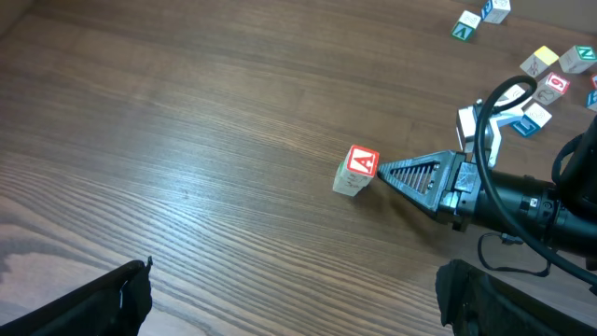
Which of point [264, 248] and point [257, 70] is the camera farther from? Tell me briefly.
Comparing point [257, 70] and point [264, 248], the more distant object is point [257, 70].
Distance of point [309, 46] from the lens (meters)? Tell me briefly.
The distance from the camera to point [309, 46] is 0.481 meters.
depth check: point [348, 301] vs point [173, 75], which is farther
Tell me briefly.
Of point [348, 301] and point [173, 75], the one with the larger depth is point [173, 75].
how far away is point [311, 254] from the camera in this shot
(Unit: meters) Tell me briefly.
The range from the camera to point [311, 254] is 0.361 meters.
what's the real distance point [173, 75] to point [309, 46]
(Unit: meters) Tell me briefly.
distance from point [173, 75] to point [309, 46] is roughly 0.212 meters
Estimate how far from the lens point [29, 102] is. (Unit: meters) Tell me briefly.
From the viewpoint of this photo, point [29, 102] is 0.416 meters away.
